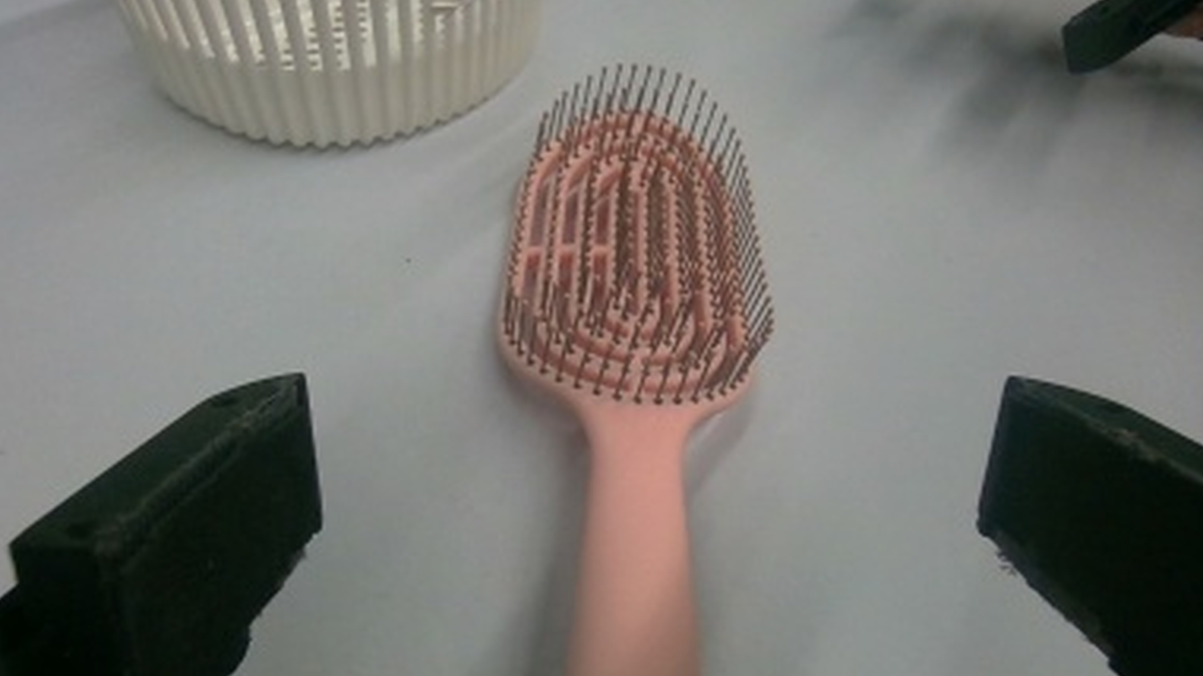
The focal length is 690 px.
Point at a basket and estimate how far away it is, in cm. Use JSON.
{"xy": [320, 61], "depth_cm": 20.3}
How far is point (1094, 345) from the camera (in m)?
0.227
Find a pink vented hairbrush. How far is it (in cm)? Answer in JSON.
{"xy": [636, 314], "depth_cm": 18.9}
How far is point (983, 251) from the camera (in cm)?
24.9
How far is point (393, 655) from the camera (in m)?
0.143
